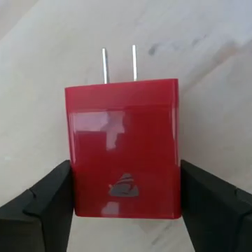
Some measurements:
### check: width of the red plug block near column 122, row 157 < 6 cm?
Yes.

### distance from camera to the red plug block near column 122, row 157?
Approximately 0.090 m.

